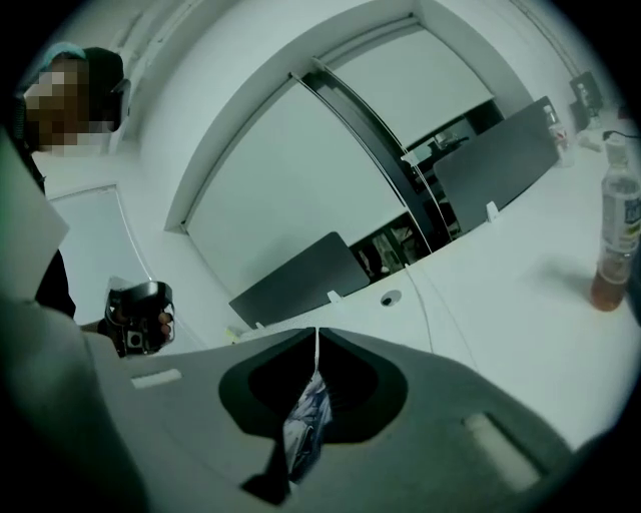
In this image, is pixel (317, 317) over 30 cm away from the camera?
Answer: Yes
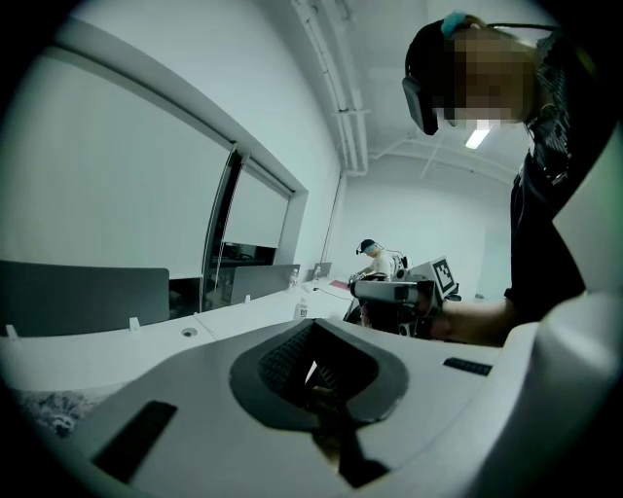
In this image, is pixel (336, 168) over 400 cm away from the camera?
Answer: No
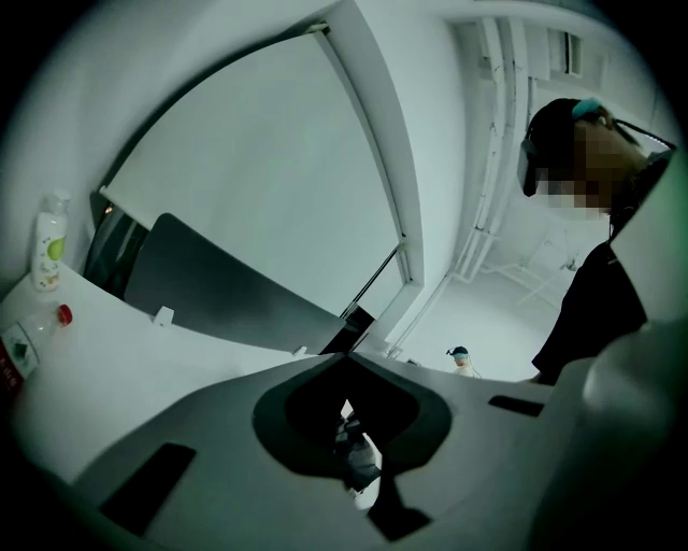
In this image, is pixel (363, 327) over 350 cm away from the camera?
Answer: No
